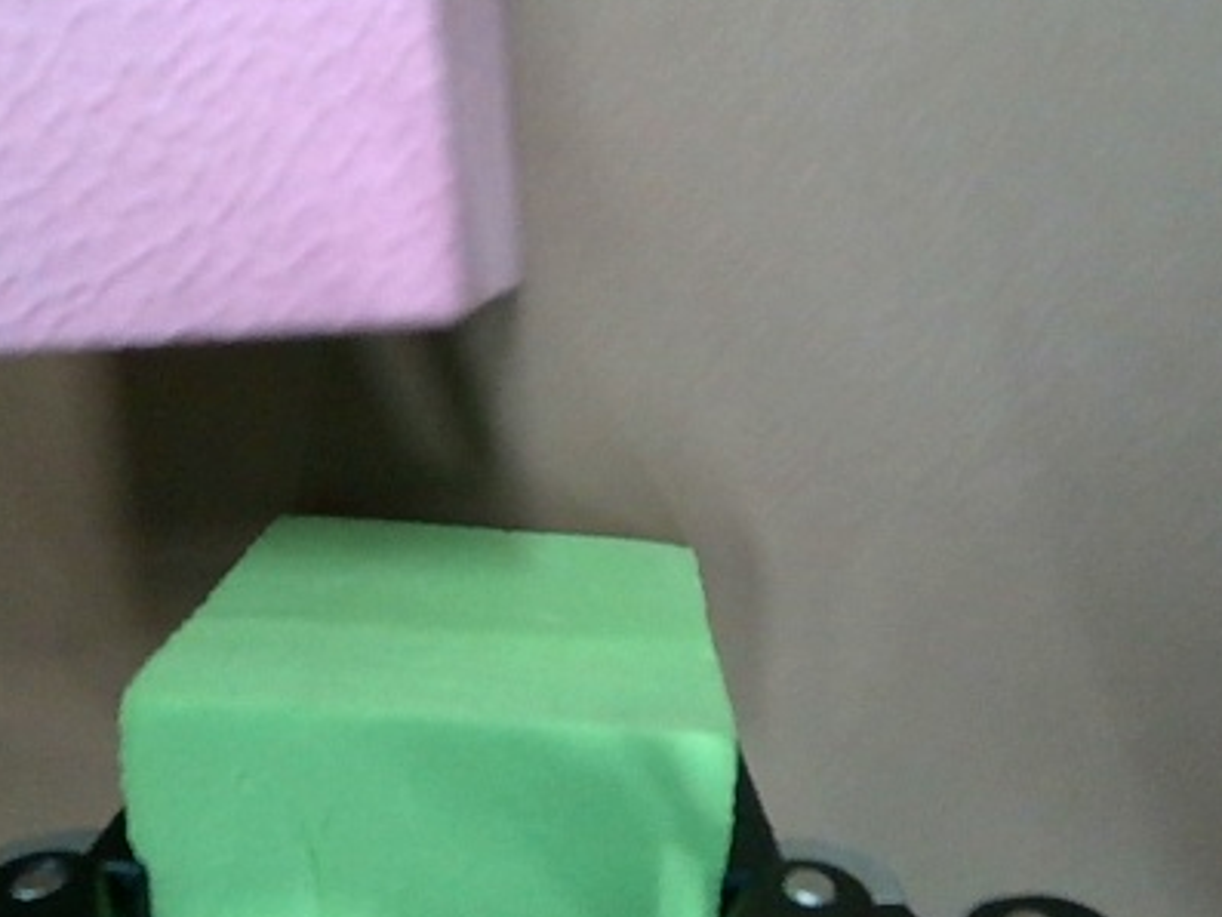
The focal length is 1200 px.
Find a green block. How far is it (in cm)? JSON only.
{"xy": [435, 755], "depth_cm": 11.3}
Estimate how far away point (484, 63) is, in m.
0.139
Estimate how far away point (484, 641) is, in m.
0.130
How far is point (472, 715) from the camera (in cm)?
11.2
